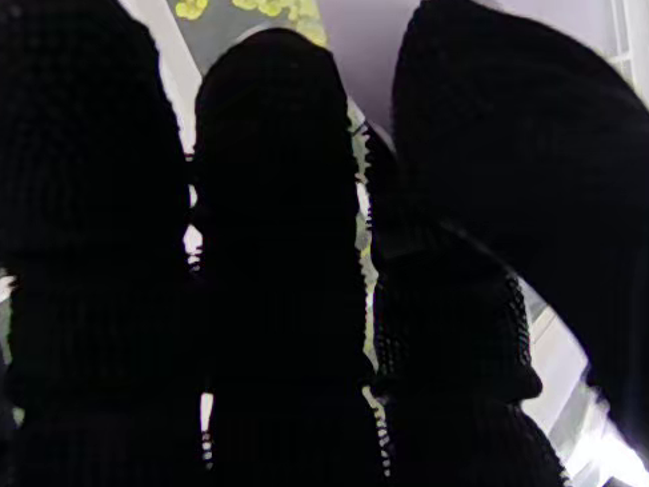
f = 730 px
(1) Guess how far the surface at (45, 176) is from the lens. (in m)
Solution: Looks like 0.075 metres.
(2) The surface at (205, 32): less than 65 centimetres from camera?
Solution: Yes.
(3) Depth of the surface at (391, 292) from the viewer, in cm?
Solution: Somewhere near 11.3 centimetres.
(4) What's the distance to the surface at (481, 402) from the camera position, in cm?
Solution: Roughly 11.0 centimetres from the viewpoint.
